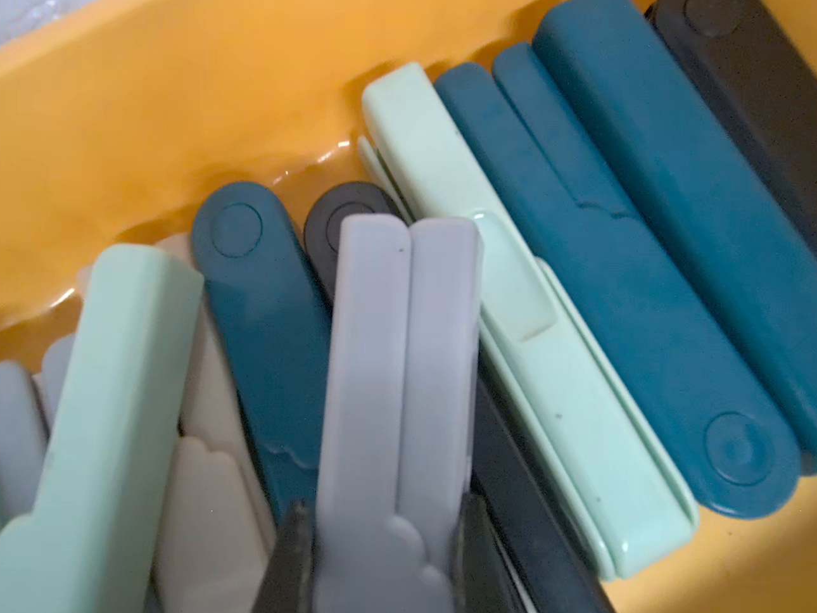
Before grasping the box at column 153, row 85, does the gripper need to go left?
Yes
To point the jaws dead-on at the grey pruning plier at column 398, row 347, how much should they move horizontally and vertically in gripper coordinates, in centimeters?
Right 0.8 centimeters, up 3.8 centimeters
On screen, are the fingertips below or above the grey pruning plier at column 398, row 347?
Below
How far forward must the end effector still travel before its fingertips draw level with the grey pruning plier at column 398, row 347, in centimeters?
~0.8 centimeters
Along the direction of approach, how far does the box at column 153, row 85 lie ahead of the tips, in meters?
~0.059 meters
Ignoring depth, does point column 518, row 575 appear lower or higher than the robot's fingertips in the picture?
Lower
